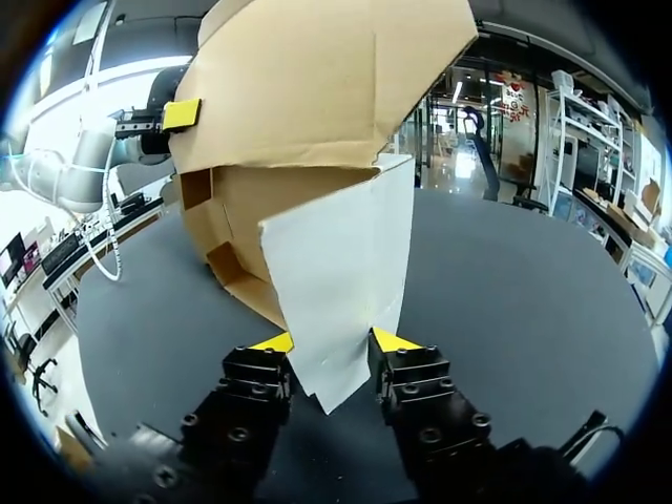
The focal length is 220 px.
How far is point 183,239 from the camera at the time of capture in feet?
1.175

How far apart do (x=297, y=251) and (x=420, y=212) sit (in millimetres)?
365

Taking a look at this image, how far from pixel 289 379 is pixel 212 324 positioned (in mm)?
146

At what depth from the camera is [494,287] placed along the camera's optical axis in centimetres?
19.7

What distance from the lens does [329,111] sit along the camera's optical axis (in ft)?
0.217

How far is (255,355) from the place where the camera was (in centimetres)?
8.0

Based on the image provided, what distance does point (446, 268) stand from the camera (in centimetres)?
23.4

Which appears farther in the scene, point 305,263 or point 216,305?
point 216,305

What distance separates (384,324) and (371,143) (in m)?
0.092

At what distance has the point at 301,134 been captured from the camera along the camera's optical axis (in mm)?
75

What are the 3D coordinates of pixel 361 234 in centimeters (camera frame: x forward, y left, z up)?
(7.3, -0.8, 0.6)

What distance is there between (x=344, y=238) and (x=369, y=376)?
0.335 feet

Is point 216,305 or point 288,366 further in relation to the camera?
point 216,305

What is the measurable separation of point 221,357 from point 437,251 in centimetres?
26.9

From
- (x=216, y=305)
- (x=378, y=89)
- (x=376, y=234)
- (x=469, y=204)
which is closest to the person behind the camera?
(x=378, y=89)

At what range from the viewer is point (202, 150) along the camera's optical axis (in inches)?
4.72

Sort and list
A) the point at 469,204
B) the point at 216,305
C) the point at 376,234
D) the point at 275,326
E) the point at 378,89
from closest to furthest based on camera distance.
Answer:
the point at 378,89 < the point at 376,234 < the point at 275,326 < the point at 216,305 < the point at 469,204

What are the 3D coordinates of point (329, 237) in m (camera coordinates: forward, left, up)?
(0.063, 0.003, 0.004)

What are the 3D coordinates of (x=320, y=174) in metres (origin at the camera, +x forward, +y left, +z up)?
(0.124, 0.010, 0.046)

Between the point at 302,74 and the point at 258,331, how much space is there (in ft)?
0.616

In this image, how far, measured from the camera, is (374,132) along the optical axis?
0.061 metres

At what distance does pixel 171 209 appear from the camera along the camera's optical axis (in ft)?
4.495

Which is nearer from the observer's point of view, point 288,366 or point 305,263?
point 305,263
